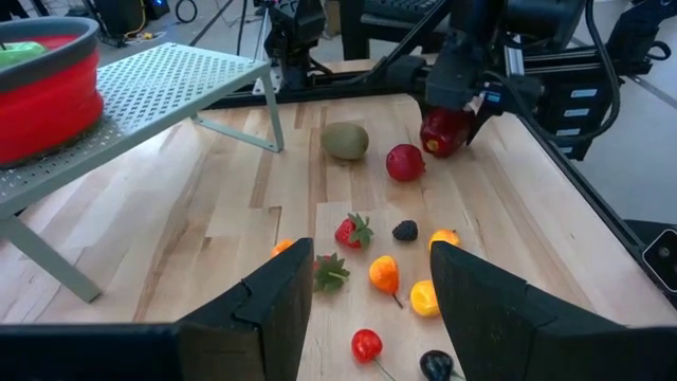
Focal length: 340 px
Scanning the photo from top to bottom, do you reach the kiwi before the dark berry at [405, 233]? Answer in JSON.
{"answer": "yes"}

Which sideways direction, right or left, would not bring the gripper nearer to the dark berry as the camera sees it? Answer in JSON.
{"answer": "left"}

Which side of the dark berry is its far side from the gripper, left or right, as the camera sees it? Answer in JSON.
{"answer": "right"}

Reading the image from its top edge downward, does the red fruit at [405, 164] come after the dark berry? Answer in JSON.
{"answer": "no"}

